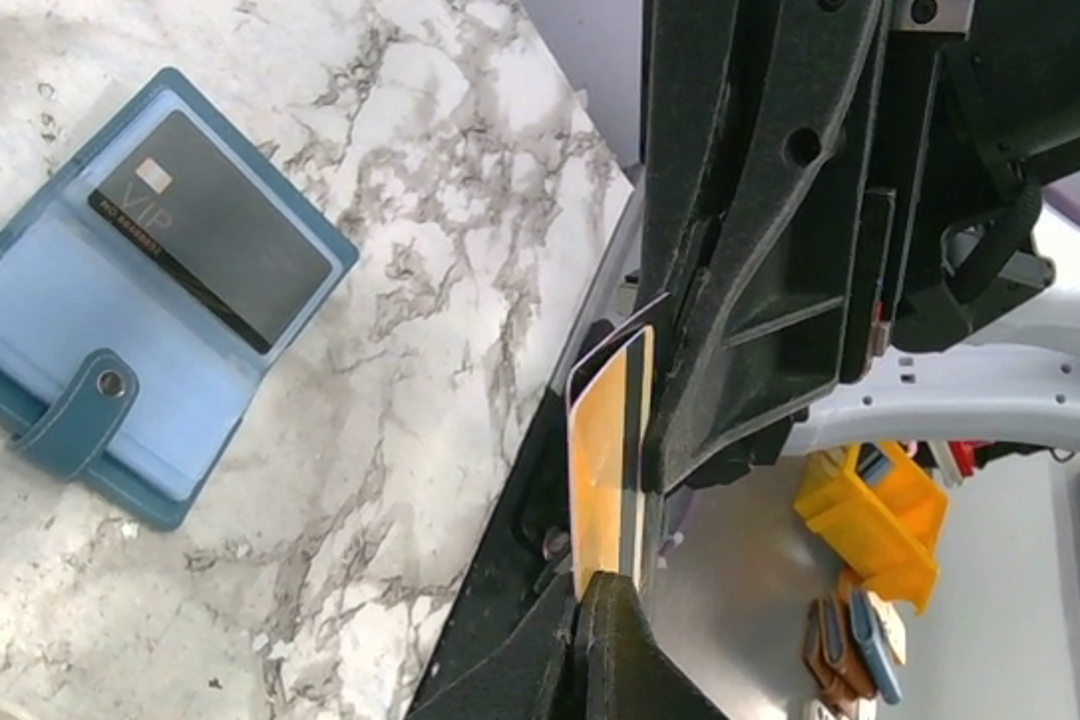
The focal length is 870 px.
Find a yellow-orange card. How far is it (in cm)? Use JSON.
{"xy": [609, 404], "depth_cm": 15.2}
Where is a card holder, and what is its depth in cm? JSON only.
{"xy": [112, 325], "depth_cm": 31.1}
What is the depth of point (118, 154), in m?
0.317
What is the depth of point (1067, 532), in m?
2.478
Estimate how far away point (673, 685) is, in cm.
9.3
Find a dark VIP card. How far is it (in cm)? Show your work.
Location: (176, 195)
Edge pixels: (174, 278), (258, 187)
Span in the image = sqrt((258 - 174)^2 + (278 - 187)^2) = 124 px
Real span ≈ 5.2 cm
Distance = focal length * real span / span in the image = 870 * 5.2 / 124 = 36.5 cm
